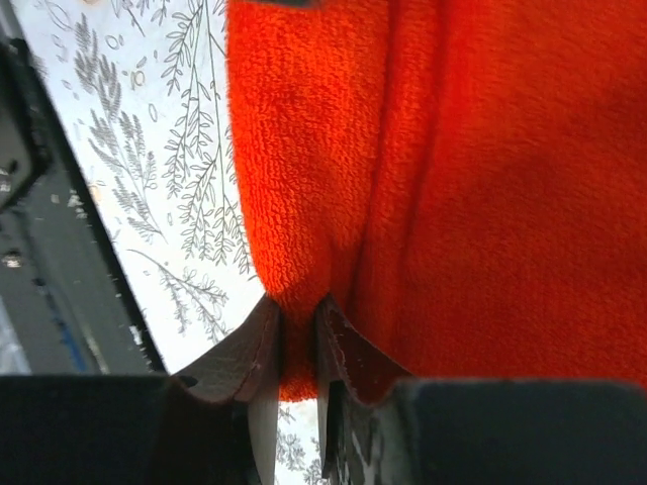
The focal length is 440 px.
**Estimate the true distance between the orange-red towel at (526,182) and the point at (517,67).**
The segment joining the orange-red towel at (526,182) and the point at (517,67) has a length of 28mm.

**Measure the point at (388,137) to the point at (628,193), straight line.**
The actual distance between the point at (388,137) and the point at (628,193) is close to 59mm.

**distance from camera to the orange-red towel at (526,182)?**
The orange-red towel at (526,182) is at a depth of 115mm.

